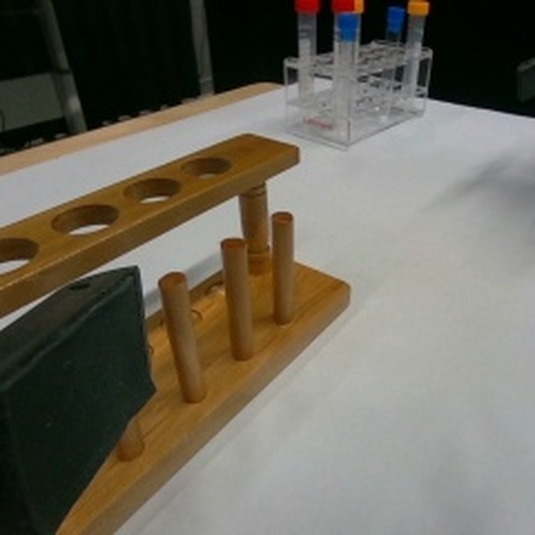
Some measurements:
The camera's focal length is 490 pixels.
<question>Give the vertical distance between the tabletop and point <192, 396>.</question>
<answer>0.8 in</answer>
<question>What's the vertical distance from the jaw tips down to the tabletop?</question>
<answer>3.9 in</answer>
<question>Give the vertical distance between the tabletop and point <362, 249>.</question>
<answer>0.0 in</answer>
